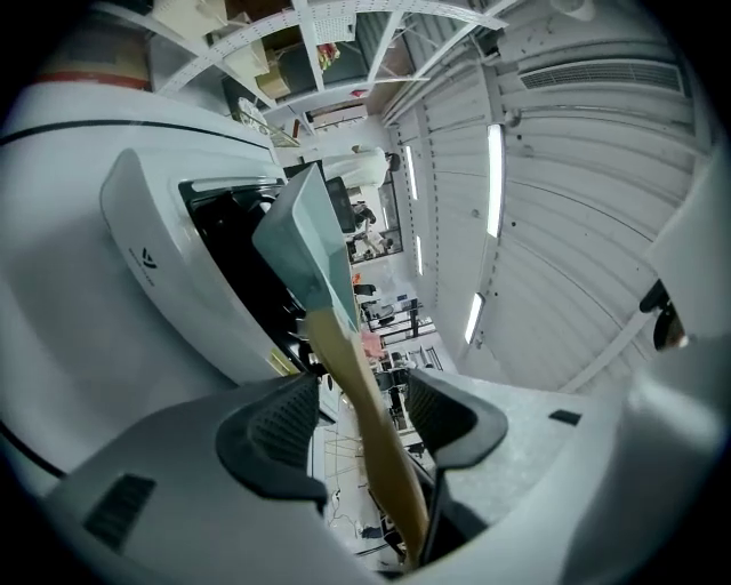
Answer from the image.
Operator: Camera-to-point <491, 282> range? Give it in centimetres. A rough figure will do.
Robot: 248 cm
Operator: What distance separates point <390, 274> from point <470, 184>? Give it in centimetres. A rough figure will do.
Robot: 287 cm
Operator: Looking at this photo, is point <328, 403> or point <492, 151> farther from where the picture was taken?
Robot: Point <492, 151>
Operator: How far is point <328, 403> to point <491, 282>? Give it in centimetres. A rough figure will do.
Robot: 313 cm
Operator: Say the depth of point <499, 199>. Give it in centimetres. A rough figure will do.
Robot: 142 cm
